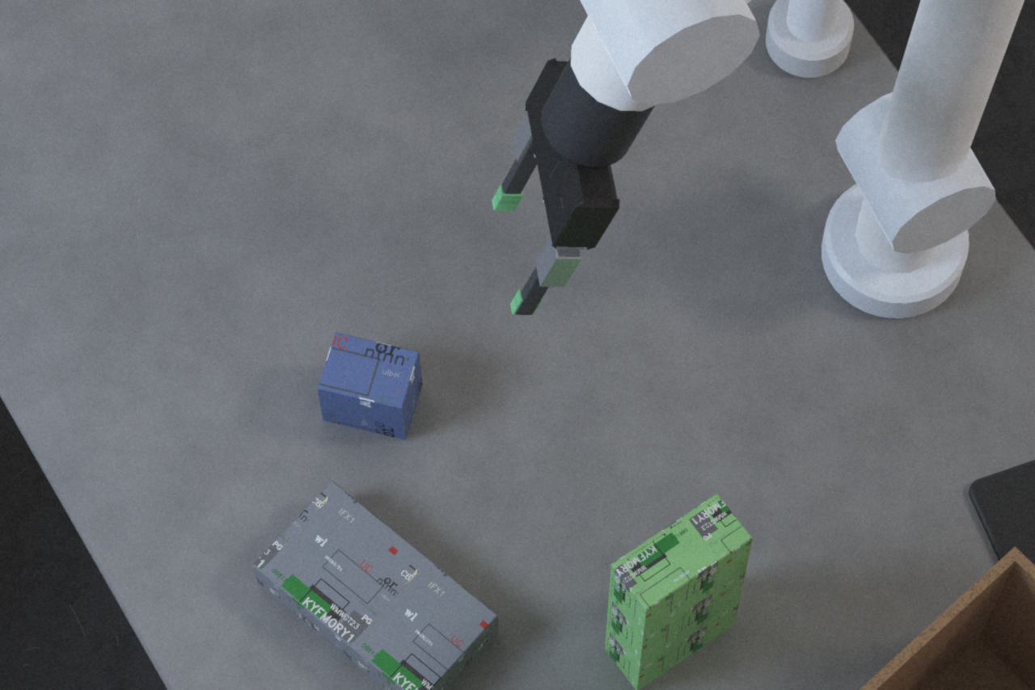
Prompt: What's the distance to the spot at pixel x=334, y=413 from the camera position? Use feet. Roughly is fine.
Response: It's 7 ft away.

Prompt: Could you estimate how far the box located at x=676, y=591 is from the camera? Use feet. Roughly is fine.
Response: It's about 6 ft away.

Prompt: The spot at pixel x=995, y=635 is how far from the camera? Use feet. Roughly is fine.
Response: Maybe 6 ft.

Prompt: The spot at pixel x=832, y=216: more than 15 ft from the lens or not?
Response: nope

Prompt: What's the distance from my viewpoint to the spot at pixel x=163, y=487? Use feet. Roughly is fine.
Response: The camera is 7 ft from the spot at pixel x=163, y=487.

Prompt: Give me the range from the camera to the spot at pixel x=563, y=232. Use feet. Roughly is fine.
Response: That's 6 ft.

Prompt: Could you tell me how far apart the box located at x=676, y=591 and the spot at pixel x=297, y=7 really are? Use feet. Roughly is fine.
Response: 2 ft

